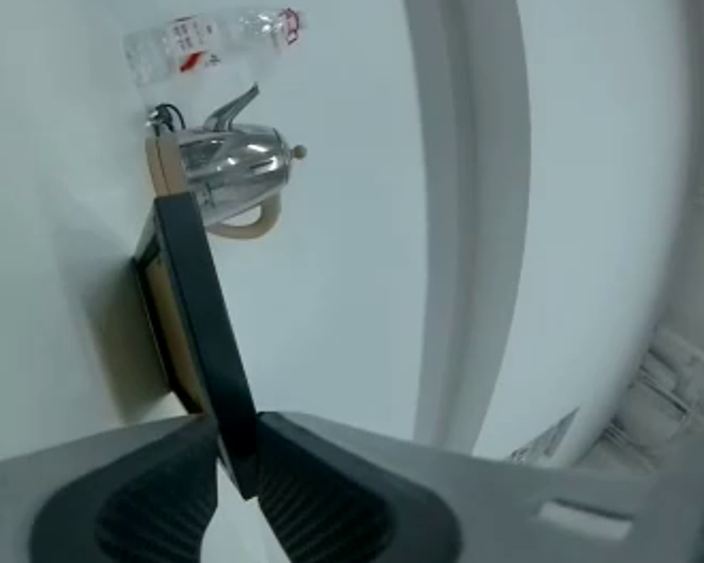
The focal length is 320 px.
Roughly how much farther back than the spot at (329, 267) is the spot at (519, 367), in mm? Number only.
253

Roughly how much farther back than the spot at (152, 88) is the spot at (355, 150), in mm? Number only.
234

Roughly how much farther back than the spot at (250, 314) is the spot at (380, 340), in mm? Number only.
208

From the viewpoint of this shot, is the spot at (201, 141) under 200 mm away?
no

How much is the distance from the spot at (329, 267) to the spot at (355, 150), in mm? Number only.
258

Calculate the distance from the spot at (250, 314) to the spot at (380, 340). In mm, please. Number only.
374

